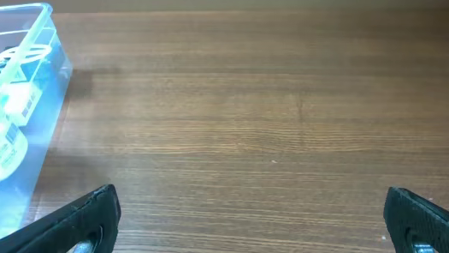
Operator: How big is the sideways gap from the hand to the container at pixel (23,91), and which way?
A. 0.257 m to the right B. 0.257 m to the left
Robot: B. 0.257 m to the left
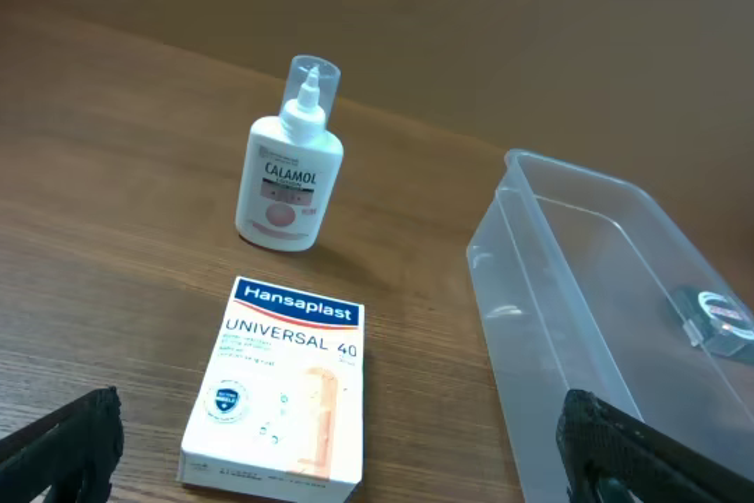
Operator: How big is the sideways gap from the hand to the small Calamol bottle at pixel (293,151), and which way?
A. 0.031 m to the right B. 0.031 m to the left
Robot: B. 0.031 m to the left
